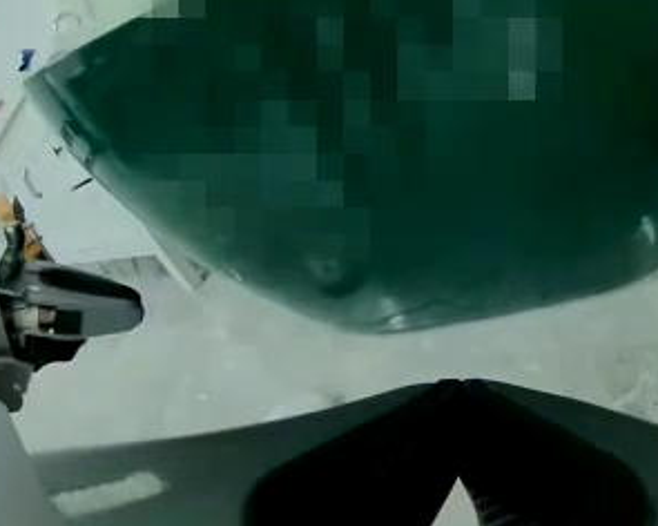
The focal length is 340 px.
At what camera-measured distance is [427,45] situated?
230 mm

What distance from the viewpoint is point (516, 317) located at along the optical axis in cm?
49.1

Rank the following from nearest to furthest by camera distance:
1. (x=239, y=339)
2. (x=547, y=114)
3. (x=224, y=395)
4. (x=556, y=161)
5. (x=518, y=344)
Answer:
(x=547, y=114) < (x=556, y=161) < (x=518, y=344) < (x=224, y=395) < (x=239, y=339)

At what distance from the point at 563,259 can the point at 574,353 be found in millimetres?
151

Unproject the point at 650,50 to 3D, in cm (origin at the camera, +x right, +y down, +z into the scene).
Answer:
(25.6, -18.4, 16.2)

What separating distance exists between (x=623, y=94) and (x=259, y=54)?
1.089 ft

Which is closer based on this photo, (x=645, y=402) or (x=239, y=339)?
(x=645, y=402)

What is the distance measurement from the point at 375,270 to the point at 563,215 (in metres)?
0.24

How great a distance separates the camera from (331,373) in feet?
1.99

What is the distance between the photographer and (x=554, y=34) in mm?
188

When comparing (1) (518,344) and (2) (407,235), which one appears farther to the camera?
(1) (518,344)

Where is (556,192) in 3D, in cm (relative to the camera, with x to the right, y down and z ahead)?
(23.1, -7.2, 29.0)

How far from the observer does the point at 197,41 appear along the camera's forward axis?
28.5 centimetres

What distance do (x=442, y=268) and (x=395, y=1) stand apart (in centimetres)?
30.7

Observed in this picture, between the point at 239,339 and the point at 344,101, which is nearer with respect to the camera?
the point at 344,101

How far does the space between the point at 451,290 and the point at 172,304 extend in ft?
2.96

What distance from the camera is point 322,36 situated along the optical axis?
0.25 meters

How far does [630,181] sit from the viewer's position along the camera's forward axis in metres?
0.26

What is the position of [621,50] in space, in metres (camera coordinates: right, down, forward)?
(0.227, -0.180, 0.173)

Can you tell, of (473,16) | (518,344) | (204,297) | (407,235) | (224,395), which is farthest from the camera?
(204,297)

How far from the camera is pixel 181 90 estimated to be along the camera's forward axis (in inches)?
12.81

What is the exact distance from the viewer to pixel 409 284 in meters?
0.45

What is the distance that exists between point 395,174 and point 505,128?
0.12 m
